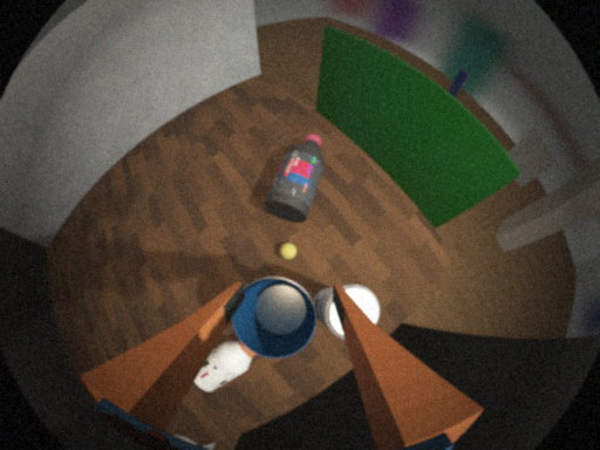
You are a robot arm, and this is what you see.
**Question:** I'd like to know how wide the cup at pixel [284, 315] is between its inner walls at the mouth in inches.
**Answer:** 3.3

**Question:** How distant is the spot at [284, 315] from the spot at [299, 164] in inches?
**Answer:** 8.9

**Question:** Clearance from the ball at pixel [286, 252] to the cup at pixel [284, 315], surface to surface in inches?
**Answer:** 1.5

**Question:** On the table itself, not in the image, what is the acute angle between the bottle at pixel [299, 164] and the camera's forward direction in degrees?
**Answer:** 13

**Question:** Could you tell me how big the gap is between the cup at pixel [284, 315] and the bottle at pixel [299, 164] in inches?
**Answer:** 3.8

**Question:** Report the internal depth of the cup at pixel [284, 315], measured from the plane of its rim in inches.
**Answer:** 4.1

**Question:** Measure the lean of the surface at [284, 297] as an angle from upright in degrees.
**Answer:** 90

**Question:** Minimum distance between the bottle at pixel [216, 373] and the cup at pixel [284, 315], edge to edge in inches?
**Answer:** 0.9

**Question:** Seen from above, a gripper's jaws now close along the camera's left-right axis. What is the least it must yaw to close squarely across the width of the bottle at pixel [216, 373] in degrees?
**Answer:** 46

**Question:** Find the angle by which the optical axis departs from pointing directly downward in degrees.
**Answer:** 19

